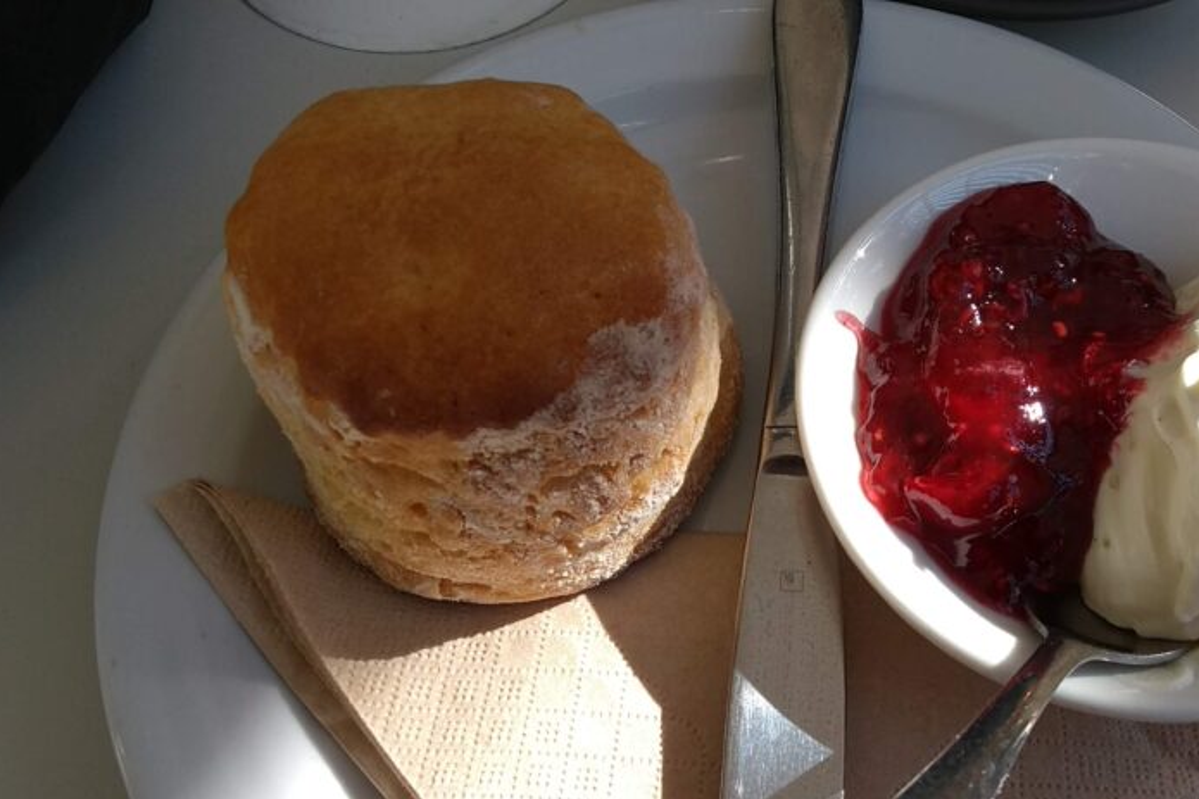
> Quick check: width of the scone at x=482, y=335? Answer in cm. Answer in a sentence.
A gripper closing on the scone at x=482, y=335 needs an opening of about 7 centimeters.
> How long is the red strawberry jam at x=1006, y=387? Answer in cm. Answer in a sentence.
The real-world length of the red strawberry jam at x=1006, y=387 comes to approximately 7 centimeters.
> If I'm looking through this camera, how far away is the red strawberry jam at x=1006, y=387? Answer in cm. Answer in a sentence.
The camera is separated from the red strawberry jam at x=1006, y=387 by 26 centimeters.
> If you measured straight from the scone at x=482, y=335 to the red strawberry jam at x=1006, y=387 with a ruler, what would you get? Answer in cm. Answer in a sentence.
Taking depth into account, the scone at x=482, y=335 and the red strawberry jam at x=1006, y=387 are 8 centimeters apart.
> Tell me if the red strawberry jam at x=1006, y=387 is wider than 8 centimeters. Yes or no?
No
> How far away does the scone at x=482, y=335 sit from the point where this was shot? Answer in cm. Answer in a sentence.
The range from the camera to the scone at x=482, y=335 is 24 centimeters.
